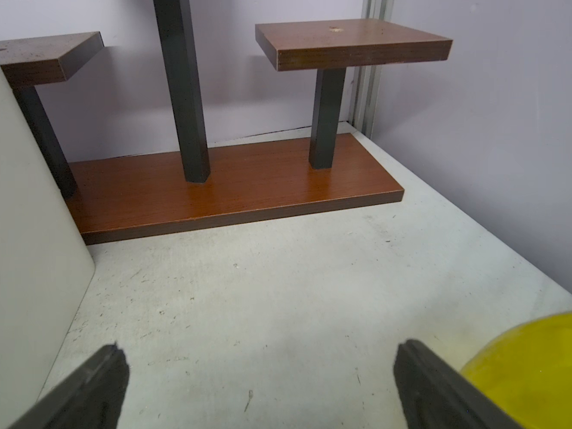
need distance pixel (125,161) to pixel (327,402)
In m, please.
0.354
What distance separates pixel (554,169) from the camera? In m, please.
0.279
quick q: pixel (551,327) farther from cam than pixel (486,234)?
No
By what amount is pixel (103,28) deeper than pixel (327,402)? In m, please.
0.121
If I drew a straight line from pixel (352,198) to pixel (103,28), how long would it be? In m, please.
0.353
Tell me the distance between the camera and pixel (125,161). In m, please.
0.375
